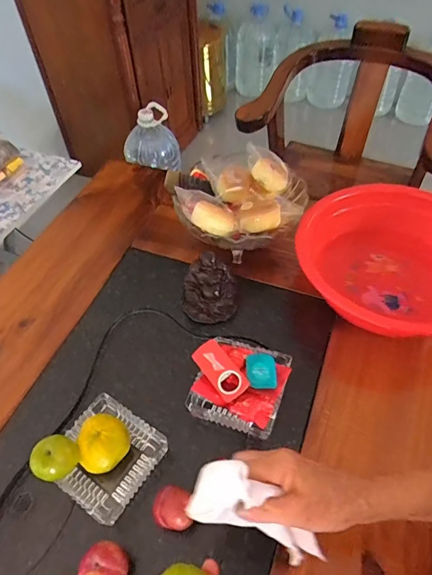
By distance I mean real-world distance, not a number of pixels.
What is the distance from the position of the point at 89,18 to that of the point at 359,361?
1459 millimetres

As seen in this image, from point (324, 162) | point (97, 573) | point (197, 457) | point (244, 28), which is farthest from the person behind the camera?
point (244, 28)

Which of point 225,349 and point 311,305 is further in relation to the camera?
point 311,305

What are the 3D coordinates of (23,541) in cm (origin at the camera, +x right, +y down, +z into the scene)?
(-23.2, 30.6, 48.5)

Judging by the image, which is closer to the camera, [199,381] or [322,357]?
[199,381]

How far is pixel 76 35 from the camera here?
4.856 feet

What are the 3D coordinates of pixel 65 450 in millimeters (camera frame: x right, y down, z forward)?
(-178, 194, 479)

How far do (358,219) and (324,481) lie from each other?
505 millimetres

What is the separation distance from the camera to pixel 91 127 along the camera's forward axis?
181.8 centimetres

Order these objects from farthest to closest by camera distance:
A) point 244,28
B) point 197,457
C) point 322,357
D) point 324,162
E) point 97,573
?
point 244,28 > point 324,162 > point 322,357 > point 197,457 > point 97,573

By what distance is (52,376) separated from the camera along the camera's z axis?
1.978ft

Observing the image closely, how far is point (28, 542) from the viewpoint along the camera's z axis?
1.590 ft

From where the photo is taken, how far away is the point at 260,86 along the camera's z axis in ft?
8.010

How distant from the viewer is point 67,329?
2.122ft

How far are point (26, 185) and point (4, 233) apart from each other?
203mm

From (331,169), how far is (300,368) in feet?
3.374

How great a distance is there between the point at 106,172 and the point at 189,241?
314 mm

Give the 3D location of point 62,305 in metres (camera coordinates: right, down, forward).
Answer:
(-0.256, 0.031, 0.673)

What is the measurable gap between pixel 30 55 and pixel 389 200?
1.573m

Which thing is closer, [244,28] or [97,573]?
[97,573]

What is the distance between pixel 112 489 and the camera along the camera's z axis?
0.515 m

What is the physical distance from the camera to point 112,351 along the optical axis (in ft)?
2.098

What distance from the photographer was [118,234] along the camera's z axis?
0.786m
